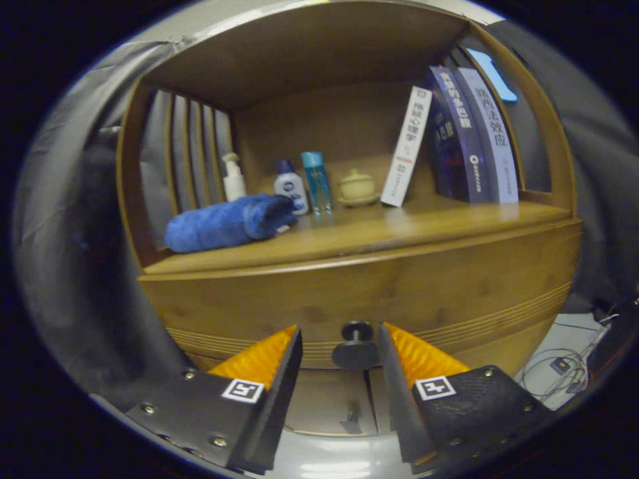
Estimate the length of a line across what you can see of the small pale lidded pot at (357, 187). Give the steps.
Physical size ≈ 6.8 cm
Opposite edges: (339, 189), (374, 184)
Apparent size = sqrt((374 - 339)^2 + (189 - 184)^2) = 35 px
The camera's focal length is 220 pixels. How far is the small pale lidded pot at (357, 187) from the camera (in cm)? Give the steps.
Depth = focal length * physical size / apparent size = 220 * 6.8 / 35 = 42.7 cm
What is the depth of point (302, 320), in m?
0.180
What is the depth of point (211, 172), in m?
0.387
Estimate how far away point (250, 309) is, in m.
0.181
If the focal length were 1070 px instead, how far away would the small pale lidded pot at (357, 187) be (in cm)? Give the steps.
Depth = focal length * physical size / apparent size = 1070 * 6.8 / 35 = 207.9 cm
